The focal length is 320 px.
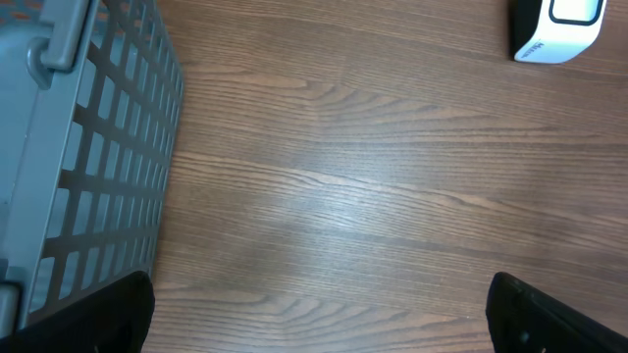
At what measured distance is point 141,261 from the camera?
321 mm

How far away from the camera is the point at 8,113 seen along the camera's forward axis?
15.34 inches

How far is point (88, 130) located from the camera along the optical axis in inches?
7.33

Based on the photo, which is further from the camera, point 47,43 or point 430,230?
point 430,230

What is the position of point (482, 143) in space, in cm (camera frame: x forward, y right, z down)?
(45.0, 23.6, -4.8)

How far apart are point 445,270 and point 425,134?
0.185 meters

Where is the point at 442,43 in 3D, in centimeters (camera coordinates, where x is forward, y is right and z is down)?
(46.4, 18.5, -19.6)

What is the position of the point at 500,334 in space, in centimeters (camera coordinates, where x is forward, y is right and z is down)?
(8.4, 4.9, 4.2)

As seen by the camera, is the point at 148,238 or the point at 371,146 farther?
the point at 371,146

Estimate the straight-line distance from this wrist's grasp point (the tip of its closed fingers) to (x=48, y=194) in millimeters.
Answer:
146

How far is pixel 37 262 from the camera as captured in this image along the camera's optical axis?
5.89 inches

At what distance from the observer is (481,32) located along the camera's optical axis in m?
0.473

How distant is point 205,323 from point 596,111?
0.629 metres

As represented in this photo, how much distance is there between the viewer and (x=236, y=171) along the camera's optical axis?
0.414 meters

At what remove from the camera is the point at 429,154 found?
44.1 cm

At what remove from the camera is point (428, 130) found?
44.5cm

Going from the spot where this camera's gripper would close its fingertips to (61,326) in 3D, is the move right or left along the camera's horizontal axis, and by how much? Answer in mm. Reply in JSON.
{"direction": "left", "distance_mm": 51}

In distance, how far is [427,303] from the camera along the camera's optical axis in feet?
1.364

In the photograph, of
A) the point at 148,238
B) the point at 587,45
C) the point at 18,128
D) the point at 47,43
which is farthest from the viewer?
the point at 587,45

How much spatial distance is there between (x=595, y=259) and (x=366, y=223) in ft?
1.095

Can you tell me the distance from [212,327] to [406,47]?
45.8 centimetres

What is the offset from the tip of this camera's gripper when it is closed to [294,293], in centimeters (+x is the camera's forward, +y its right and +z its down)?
(30.7, -2.6, 11.3)

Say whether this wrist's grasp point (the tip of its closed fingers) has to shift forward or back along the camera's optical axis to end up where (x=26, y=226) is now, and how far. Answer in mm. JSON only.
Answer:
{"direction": "forward", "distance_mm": 56}

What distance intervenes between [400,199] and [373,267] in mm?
97

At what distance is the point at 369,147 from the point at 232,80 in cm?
20.6

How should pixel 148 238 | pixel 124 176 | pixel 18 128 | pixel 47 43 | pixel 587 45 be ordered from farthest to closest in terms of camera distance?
1. pixel 587 45
2. pixel 18 128
3. pixel 148 238
4. pixel 124 176
5. pixel 47 43
